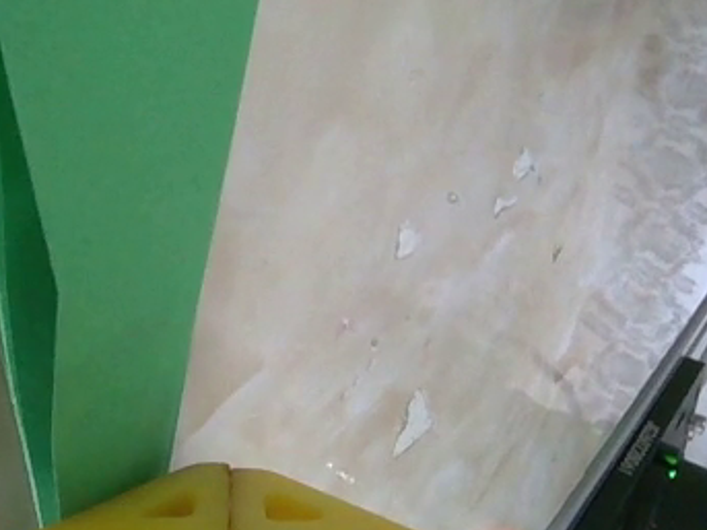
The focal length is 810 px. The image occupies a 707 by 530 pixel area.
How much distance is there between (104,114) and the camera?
67 millimetres

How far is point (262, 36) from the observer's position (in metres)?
0.091

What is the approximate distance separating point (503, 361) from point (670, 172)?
13.4 cm

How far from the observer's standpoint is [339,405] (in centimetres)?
13.3

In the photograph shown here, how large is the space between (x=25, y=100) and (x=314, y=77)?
48 mm

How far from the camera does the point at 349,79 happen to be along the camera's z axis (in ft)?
0.355

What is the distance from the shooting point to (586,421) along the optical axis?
0.973ft

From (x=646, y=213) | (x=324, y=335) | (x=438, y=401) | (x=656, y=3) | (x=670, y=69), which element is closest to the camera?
(x=324, y=335)

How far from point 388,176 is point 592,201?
0.374ft

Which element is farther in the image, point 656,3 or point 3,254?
point 656,3

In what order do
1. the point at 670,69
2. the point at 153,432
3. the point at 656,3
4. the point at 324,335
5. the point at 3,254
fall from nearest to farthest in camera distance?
1. the point at 3,254
2. the point at 153,432
3. the point at 324,335
4. the point at 656,3
5. the point at 670,69

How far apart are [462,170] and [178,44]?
0.083 m

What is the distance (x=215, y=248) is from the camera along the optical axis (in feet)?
0.310

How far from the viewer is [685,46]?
26.3cm

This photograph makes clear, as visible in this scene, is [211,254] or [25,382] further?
[211,254]

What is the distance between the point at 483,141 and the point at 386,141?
0.037m

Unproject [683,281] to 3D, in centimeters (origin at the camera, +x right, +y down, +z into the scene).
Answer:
(14.2, 0.6, 38.2)

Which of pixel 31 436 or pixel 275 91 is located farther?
pixel 275 91

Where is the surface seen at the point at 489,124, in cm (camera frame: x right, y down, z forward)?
(2.4, -2.6, 15.2)

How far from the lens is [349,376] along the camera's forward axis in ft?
0.437

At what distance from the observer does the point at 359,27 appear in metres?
0.107

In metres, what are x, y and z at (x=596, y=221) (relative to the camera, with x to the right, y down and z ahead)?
(0.065, -0.012, 0.234)
